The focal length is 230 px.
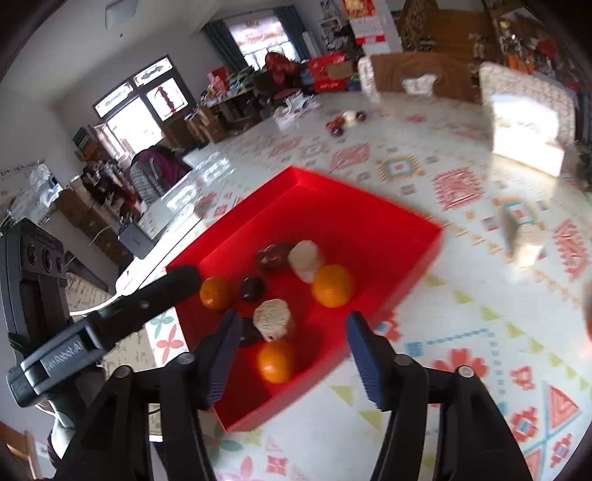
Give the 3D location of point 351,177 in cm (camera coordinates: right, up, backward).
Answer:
(8.5, 11.2, -30.6)

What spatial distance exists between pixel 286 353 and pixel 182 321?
0.397 feet

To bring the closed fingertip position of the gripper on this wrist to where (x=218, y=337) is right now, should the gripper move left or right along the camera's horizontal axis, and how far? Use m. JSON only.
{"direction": "left", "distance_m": 0.033}

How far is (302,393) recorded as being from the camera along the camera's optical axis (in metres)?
0.149

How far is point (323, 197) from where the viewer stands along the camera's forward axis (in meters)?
0.292

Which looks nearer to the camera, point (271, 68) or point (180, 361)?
point (180, 361)

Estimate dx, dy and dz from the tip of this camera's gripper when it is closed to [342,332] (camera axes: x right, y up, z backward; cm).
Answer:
(4.0, -2.6, -4.6)

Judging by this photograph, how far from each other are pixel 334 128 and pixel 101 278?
236.6cm

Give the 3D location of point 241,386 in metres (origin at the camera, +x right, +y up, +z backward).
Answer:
(-0.045, -0.114, -0.172)

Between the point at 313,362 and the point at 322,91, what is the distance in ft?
9.567

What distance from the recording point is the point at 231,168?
49.9 cm

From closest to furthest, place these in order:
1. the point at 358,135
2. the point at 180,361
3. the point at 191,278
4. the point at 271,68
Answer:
the point at 180,361
the point at 191,278
the point at 358,135
the point at 271,68

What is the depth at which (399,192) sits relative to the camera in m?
0.253

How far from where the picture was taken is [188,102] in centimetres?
390.2

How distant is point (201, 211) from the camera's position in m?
0.417

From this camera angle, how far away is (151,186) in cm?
91.1

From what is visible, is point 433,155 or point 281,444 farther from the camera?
point 433,155

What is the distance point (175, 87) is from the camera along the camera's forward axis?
3530 millimetres

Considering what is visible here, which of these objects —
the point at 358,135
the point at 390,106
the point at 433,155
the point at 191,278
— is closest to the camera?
the point at 191,278

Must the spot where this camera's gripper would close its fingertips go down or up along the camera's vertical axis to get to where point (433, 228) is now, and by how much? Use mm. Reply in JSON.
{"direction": "up", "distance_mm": 59}

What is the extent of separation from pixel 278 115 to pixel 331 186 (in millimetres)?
604

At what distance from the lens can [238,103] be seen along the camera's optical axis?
10.815ft

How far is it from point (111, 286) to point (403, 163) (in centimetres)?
249.8

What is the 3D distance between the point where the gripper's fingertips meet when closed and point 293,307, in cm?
7.9

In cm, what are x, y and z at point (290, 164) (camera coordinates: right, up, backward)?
(-0.4, 17.0, -40.0)

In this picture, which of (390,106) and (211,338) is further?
(390,106)

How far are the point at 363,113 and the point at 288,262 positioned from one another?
409mm
